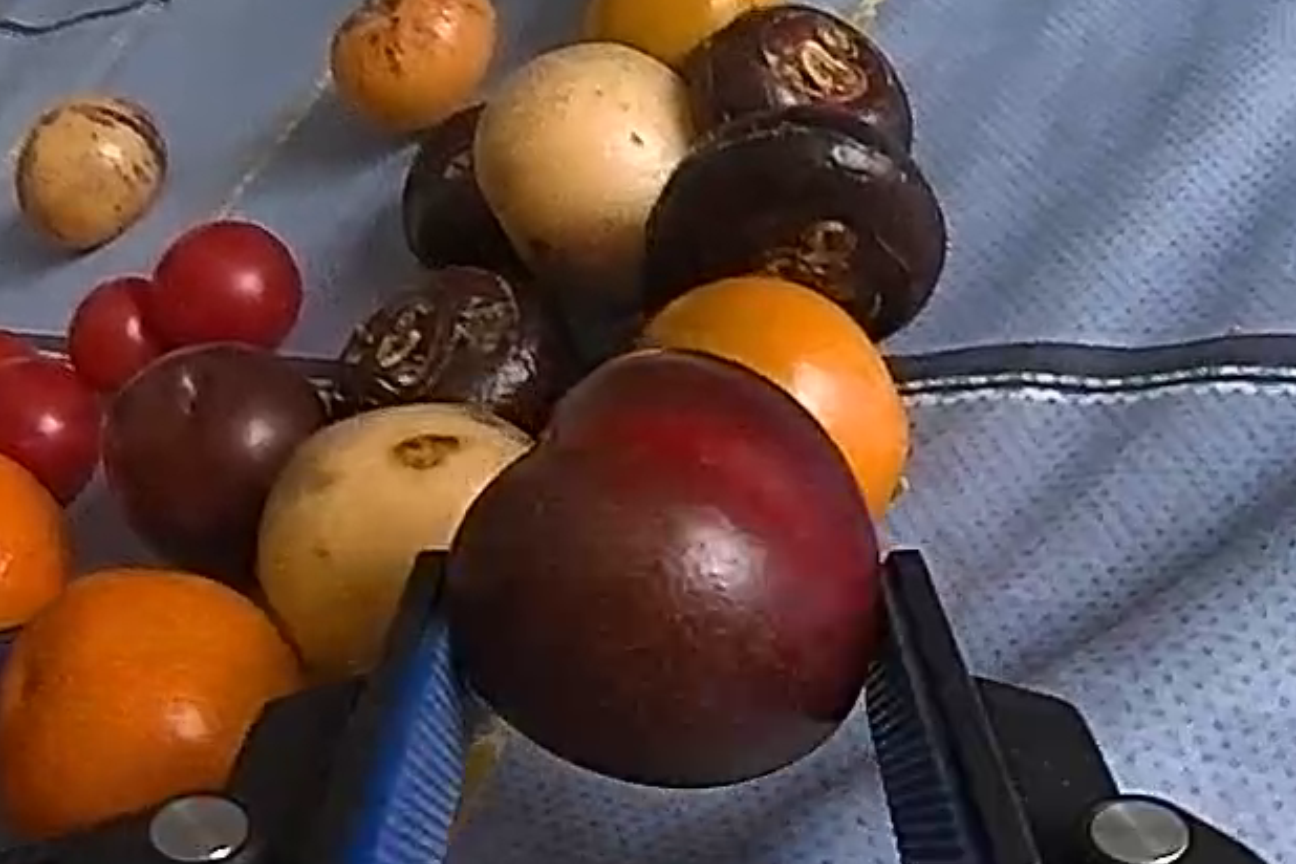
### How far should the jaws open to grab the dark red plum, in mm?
36 millimeters

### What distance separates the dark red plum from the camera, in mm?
103 millimeters

